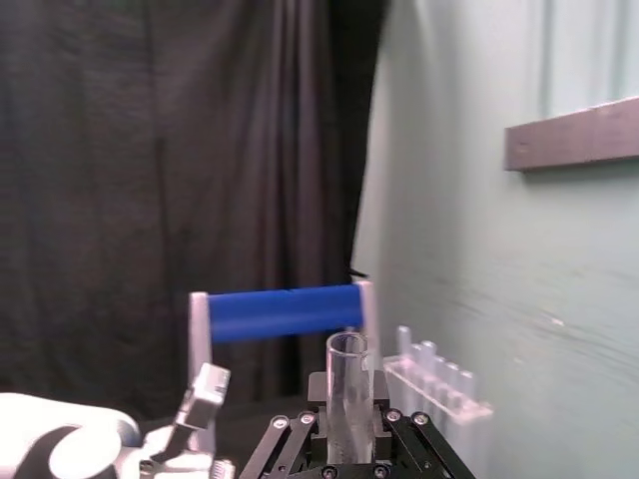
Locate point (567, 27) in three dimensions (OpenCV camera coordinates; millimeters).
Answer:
(428, -383, 682)

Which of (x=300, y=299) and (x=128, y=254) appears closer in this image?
(x=300, y=299)

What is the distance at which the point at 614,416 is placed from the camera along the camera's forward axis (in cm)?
63.9

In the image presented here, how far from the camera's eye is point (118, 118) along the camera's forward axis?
1083 mm

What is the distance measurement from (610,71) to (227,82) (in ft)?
3.03

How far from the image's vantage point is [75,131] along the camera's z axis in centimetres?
106.5

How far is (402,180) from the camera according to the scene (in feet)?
3.93

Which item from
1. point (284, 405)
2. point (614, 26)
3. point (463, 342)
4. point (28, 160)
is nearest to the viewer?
point (614, 26)

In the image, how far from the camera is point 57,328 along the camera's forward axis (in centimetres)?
110.6

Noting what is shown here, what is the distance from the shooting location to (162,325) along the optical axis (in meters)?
1.17

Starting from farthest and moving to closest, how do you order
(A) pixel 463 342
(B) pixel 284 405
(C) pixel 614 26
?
1. (A) pixel 463 342
2. (B) pixel 284 405
3. (C) pixel 614 26

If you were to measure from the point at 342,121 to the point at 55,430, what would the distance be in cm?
102.4

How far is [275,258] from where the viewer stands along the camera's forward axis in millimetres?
1086

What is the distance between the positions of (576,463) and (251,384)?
818 millimetres

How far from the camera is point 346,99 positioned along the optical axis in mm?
1179

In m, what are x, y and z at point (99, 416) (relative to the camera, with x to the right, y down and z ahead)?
(-0.241, 0.184, 0.419)

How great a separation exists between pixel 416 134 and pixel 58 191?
1.01m

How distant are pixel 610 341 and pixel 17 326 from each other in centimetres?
139.9

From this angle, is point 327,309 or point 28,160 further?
point 28,160

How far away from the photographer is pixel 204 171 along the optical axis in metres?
1.15

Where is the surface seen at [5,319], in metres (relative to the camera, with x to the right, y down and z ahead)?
(-0.879, 0.205, 1.077)

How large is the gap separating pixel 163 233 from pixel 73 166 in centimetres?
29.6

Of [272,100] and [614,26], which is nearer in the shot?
[614,26]
